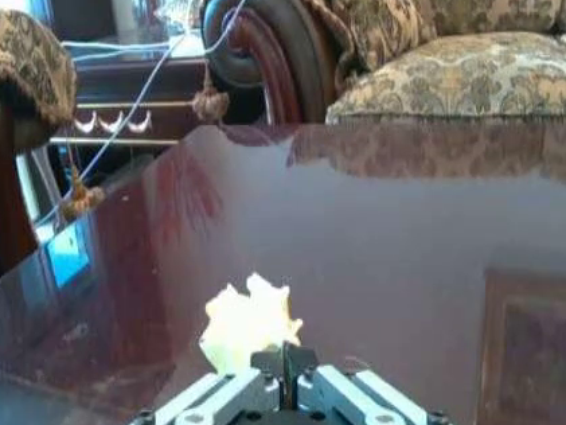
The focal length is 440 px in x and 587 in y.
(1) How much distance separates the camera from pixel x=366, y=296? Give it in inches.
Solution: 11.2
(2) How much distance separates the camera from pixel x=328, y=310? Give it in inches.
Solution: 11.0
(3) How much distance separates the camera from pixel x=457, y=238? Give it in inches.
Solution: 13.0
